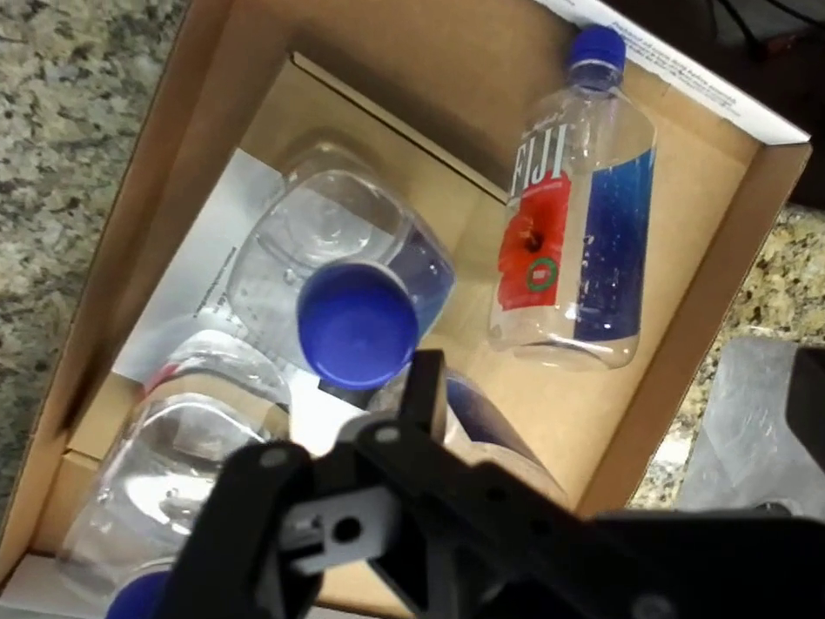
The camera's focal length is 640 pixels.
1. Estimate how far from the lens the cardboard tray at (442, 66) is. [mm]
About 343 mm from the camera.
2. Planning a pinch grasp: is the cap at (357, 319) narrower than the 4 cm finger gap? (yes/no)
yes
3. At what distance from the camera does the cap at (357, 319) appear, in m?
The camera is 0.158 m from the cap at (357, 319).
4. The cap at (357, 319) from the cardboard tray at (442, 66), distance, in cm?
That's roughly 22.9 cm.
